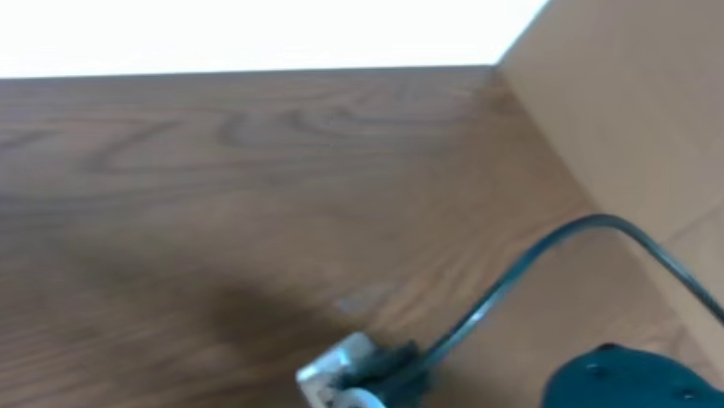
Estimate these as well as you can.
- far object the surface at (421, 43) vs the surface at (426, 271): The surface at (421, 43)
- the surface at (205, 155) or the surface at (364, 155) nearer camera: The surface at (205, 155)
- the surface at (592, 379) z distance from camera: 18.2 cm
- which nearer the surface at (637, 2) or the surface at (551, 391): The surface at (551, 391)
